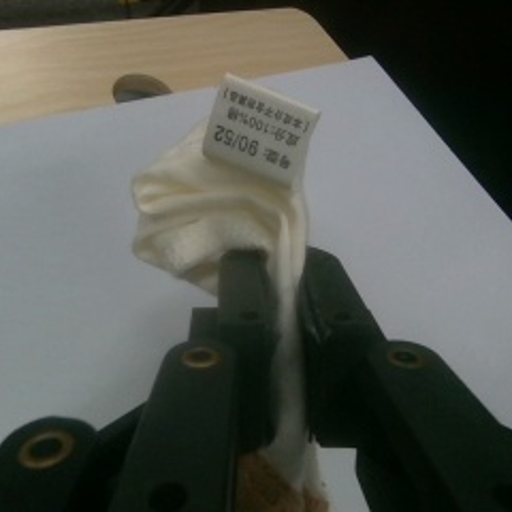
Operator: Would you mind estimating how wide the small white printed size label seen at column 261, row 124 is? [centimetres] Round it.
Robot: 2 centimetres
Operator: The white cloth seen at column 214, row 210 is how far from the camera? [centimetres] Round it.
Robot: 11 centimetres
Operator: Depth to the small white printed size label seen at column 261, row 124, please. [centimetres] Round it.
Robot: 10 centimetres
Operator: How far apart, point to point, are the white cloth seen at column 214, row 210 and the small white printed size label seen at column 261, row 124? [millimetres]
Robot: 23 millimetres
